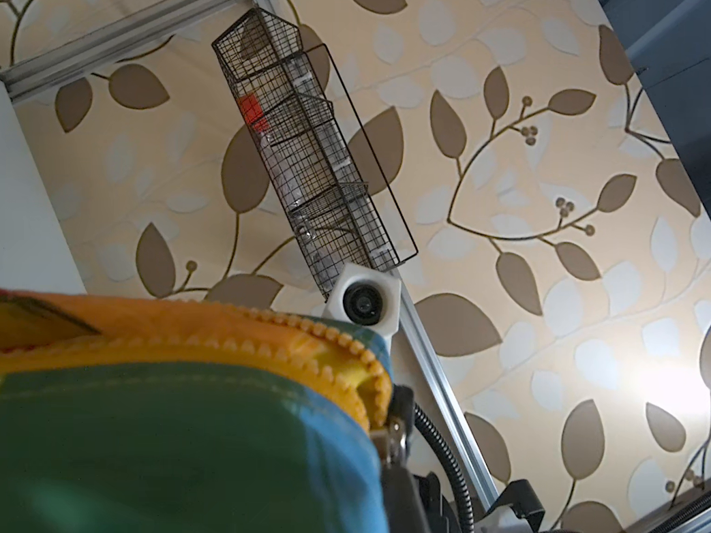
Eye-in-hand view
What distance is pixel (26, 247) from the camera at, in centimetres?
Around 58.7 cm.
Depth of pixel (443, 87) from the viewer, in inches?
Around 29.3 in.
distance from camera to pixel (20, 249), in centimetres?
Around 57.5 cm.
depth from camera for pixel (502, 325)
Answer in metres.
Around 0.733 m.
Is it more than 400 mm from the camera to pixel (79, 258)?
Yep.
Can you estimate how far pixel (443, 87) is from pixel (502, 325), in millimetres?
Around 381 mm.
